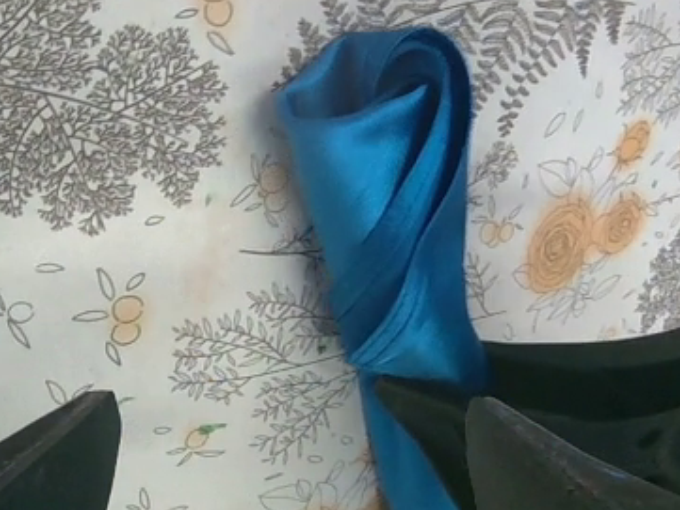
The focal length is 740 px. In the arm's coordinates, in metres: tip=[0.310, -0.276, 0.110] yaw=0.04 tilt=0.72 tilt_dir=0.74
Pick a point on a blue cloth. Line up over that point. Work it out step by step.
Blue cloth: pixel (375, 115)
Spot straight below the gripper: (120, 276)
Error right in the image ≈ 0.063 m
Error up in the image ≈ 0.046 m
Image right, in the arm's axes = (cos(yaw), sin(yaw)) = (cos(0.04), sin(0.04)) = (0.999, 0.040)
Image up, in the arm's axes = (-sin(yaw), cos(yaw)) = (-0.040, 0.999)
Move = error right × image right + error up × image up = 0.063 × (0.999, 0.040) + 0.046 × (-0.040, 0.999) = (0.061, 0.048) m
New position = tip + move = (0.310, -0.276) + (0.061, 0.048) = (0.371, -0.228) m
Length of the move = √(0.061² + 0.048²) = 0.078 m
Lined up already (within 0.02 m)? 0.078 ≥ 0.02, so no
